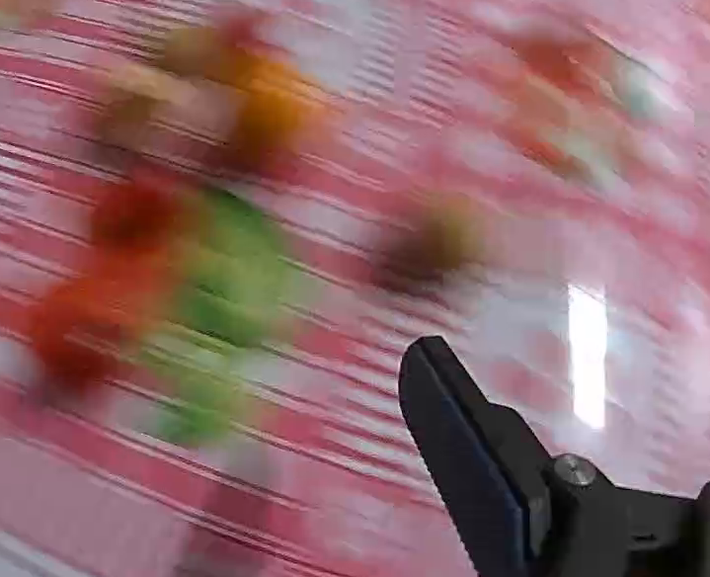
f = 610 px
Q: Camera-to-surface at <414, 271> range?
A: The surface at <414, 271> appears at a camera distance of 19.0 cm.
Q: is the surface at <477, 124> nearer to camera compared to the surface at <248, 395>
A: no
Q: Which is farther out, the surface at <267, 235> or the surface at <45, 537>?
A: For the surface at <267, 235> versus the surface at <45, 537>, the deeper object is the surface at <267, 235>.
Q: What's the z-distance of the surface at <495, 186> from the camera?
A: From the lens, the surface at <495, 186> is about 20.6 cm away.
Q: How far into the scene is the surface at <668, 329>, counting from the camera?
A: The photo places the surface at <668, 329> at a depth of 19.2 cm.
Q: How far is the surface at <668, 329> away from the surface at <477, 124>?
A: The real-world distance between the surface at <668, 329> and the surface at <477, 124> is approximately 10.2 cm.
